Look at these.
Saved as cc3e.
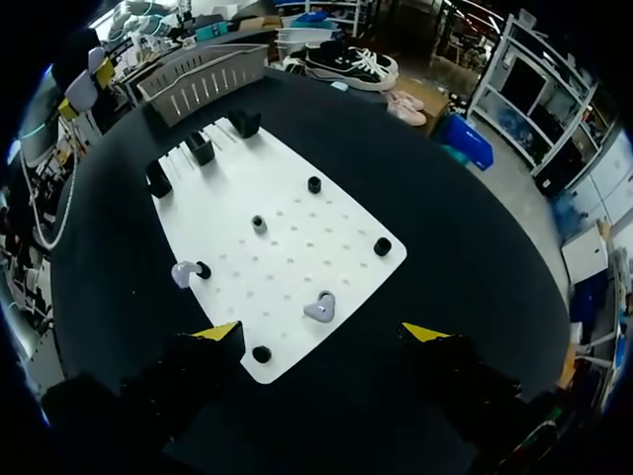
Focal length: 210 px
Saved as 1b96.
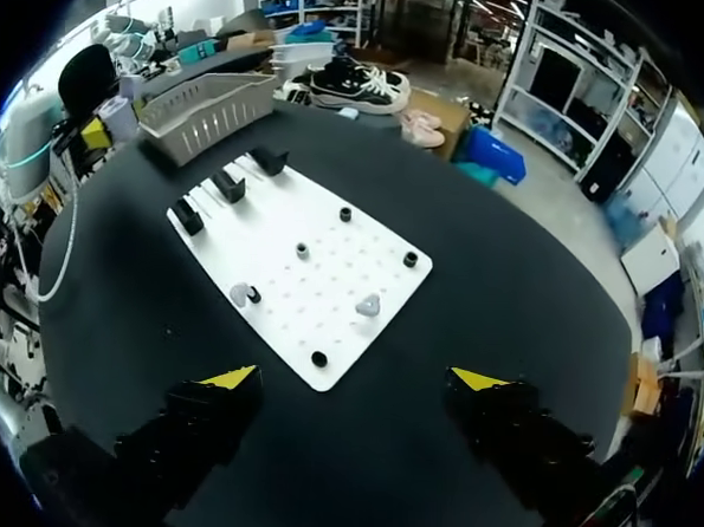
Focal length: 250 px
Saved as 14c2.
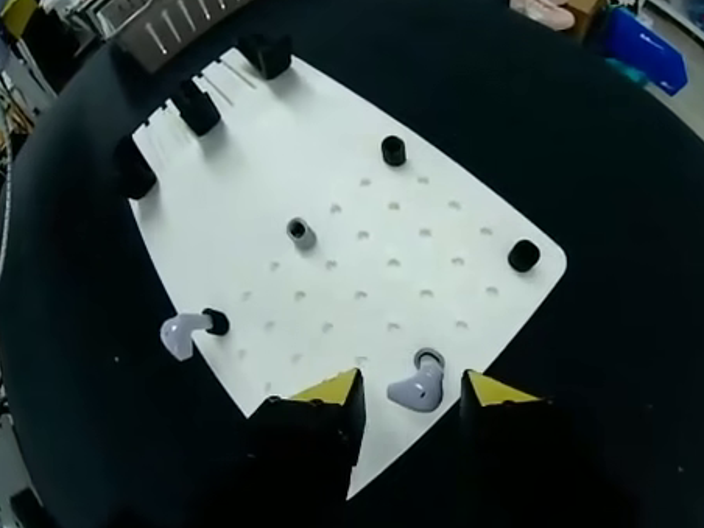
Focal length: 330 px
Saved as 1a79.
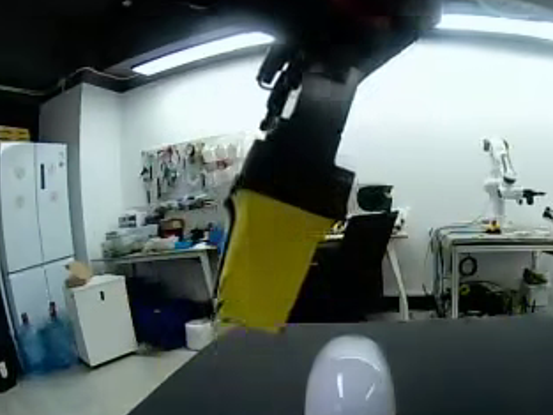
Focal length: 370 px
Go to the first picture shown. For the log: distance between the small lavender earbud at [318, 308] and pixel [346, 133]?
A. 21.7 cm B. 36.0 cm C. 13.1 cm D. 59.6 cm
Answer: A
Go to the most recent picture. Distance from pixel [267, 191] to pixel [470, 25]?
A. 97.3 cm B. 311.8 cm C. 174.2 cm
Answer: B
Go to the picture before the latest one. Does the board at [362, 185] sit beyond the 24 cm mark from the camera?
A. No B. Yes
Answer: A
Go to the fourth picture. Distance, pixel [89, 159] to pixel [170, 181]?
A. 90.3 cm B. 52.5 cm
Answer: A
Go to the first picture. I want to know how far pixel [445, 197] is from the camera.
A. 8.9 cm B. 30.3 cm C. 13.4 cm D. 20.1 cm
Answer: D
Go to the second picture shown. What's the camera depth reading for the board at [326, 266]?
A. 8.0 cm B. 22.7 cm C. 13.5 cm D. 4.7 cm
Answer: B
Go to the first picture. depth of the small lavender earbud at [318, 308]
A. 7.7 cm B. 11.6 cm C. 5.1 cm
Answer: B
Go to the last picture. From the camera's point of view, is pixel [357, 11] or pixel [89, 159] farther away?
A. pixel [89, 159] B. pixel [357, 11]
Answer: A
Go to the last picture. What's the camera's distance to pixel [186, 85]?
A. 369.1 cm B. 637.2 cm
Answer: A
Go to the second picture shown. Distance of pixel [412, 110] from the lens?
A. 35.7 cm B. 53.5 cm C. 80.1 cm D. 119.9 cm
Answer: C
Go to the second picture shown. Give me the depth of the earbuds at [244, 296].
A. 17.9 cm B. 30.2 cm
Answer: A
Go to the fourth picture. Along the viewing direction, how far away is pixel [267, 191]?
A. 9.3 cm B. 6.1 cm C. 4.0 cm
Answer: A
